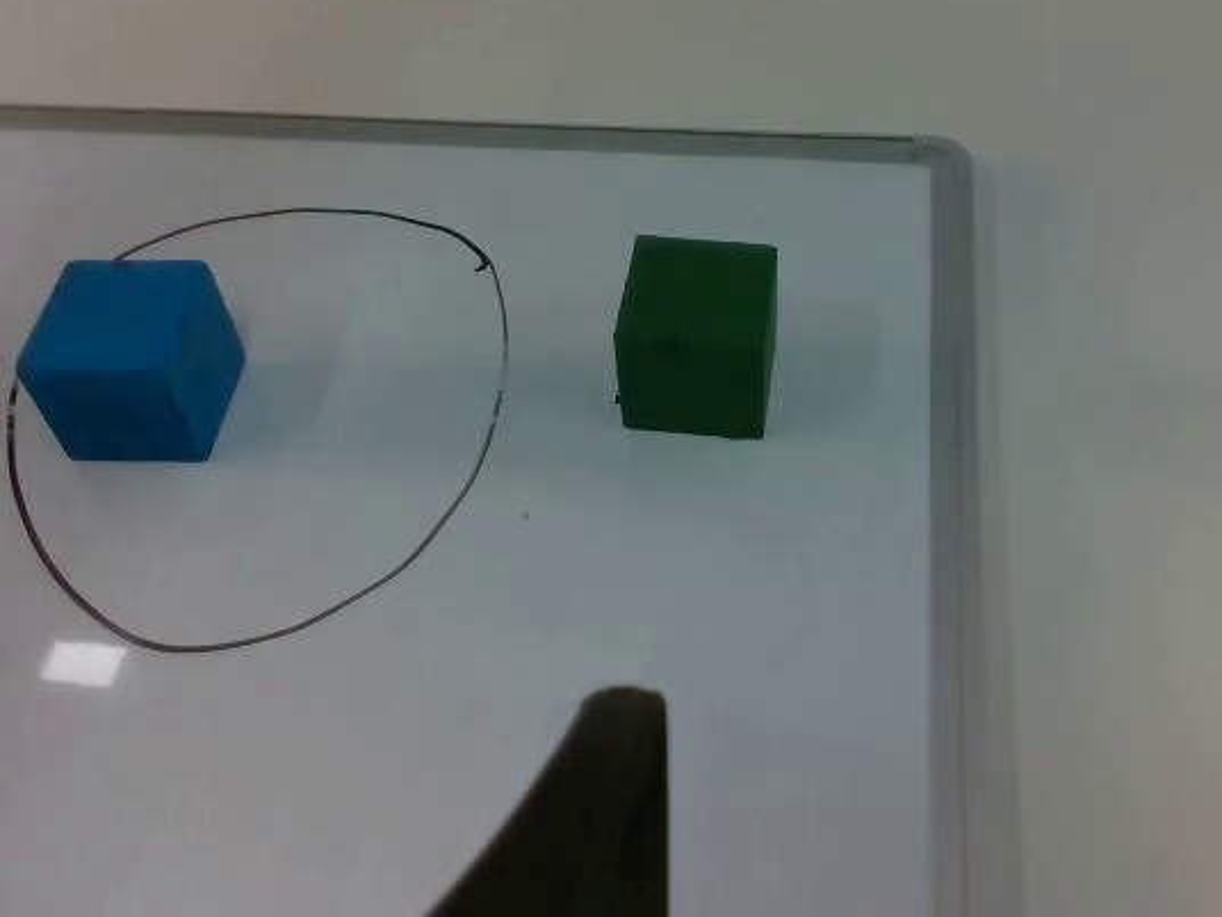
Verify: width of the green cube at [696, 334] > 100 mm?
Nope.
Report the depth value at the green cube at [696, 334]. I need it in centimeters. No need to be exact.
About 45 cm.
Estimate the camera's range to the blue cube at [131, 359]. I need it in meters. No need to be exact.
About 0.45 m.
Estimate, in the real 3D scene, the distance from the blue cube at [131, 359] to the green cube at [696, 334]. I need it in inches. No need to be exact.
About 7 in.
